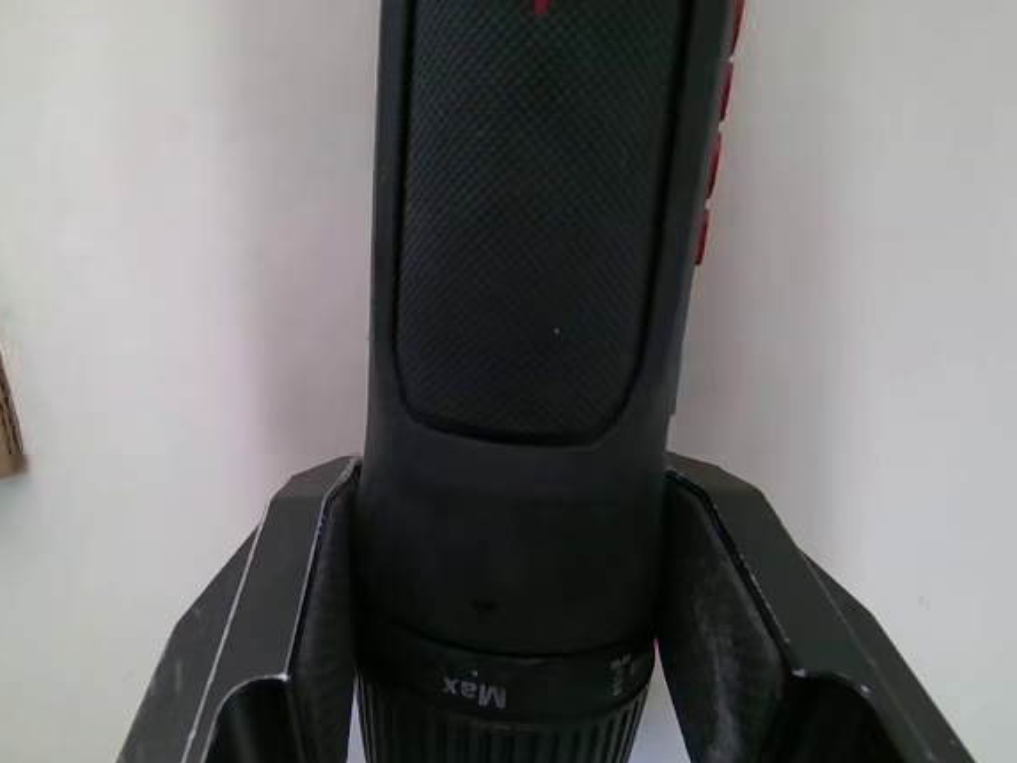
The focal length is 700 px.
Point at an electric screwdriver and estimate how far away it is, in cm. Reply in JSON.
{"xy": [545, 169], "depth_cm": 6.3}
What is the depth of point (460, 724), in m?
0.079
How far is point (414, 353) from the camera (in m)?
0.070
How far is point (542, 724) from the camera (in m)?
0.078
